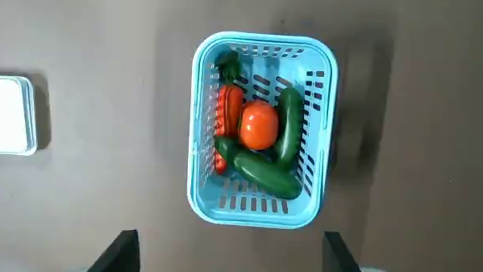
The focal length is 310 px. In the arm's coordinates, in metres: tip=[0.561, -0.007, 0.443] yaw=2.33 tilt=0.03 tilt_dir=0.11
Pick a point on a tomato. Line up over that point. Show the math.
Tomato: pixel (259, 125)
Where the gripper would land: (250, 126)
Error right in the picture: about 0.014 m
Error up in the picture: about 0.002 m
Picture right, in the arm's axes = (cos(yaw), sin(yaw)) = (cos(2.33), sin(2.33)) = (-0.688, 0.725)
Picture up, in the arm's axes = (-sin(yaw), cos(yaw)) = (-0.725, -0.688)
Move = error right * picture right + error up * picture up = 0.014 * (-0.688, 0.725) + 0.002 * (-0.725, -0.688) = (-0.011, 0.009) m
New position = tip + move = (0.561, -0.007) + (-0.011, 0.009) = (0.550, 0.002) m
Length of the move = sqrt((-0.011)^2 + 0.009^2) = 0.014 m
Lined up before the move (within 0.02 m)? 0.014 < 0.02, so yes
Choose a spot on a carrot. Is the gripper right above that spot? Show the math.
Carrot: pixel (226, 115)
Where the gripper would land: (250, 126)
Error right in the picture: about -0.042 m
Error up in the picture: about 0.015 m
Picture right, in the arm's axes = (cos(yaw), sin(yaw)) = (cos(2.33), sin(2.33)) = (-0.688, 0.725)
Picture up, in the arm's axes = (-sin(yaw), cos(yaw)) = (-0.725, -0.688)
Move = error right * picture right + error up * picture up = -0.042 * (-0.688, 0.725) + 0.015 * (-0.725, -0.688) = (0.018, -0.041) m
New position = tip + move = (0.561, -0.007) + (0.018, -0.041) = (0.579, -0.048) m
Length of the move = sqrt(0.018^2 + (-0.041)^2) = 0.045 m
Lined up (within 0.02 m)? 0.045 >= 0.02, so no
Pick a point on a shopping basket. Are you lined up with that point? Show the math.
Shopping basket: pixel (202, 210)
Where the gripper would land: (250, 126)
Error right in the picture: about -0.070 m
Error up in the picture: about -0.116 m
Picture right, in the arm's axes = (cos(yaw), sin(yaw)) = (cos(2.33), sin(2.33)) = (-0.688, 0.725)
Picture up, in the arm's axes = (-sin(yaw), cos(yaw)) = (-0.725, -0.688)
Move = error right * picture right + error up * picture up = -0.070 * (-0.688, 0.725) + (-0.116) * (-0.725, -0.688) = (0.132, 0.029) m
New position = tip + move = (0.561, -0.007) + (0.132, 0.029) = (0.693, 0.022) m
Length of the move = sqrt(0.132^2 + 0.029^2) = 0.135 m
Lined up (within 0.02 m)? 0.135 >= 0.02, so no
